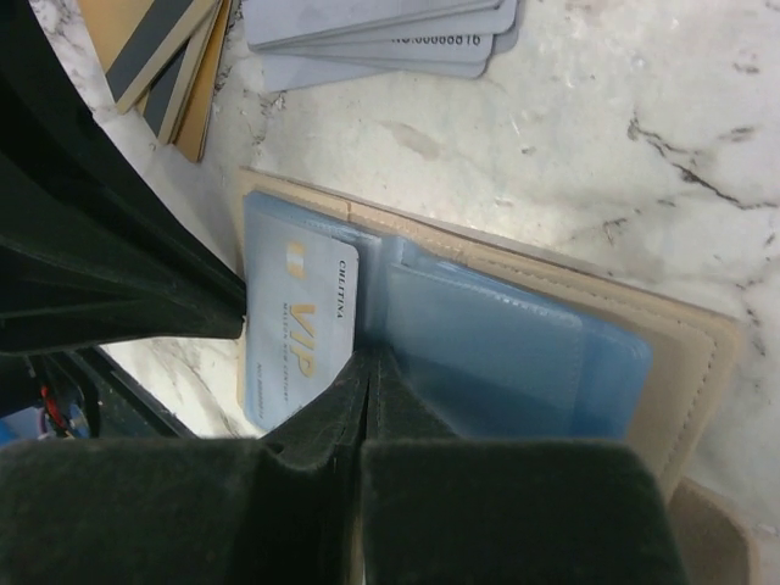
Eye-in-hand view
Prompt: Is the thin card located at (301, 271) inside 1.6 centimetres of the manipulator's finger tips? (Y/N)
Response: N

